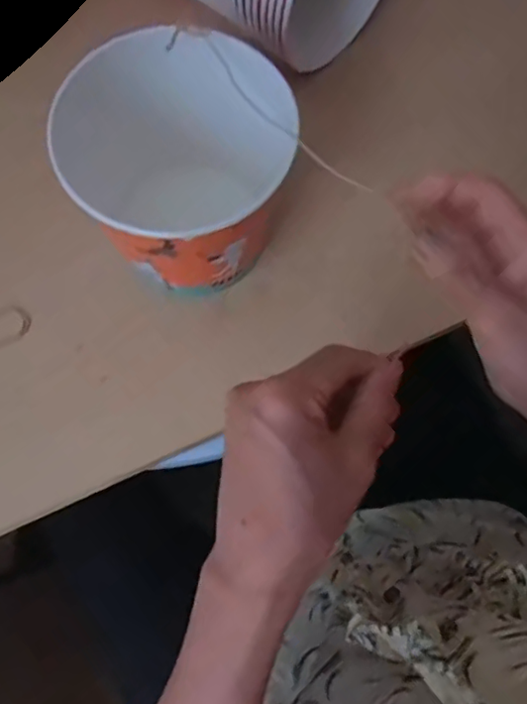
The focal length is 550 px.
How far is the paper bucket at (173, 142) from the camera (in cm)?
42.9
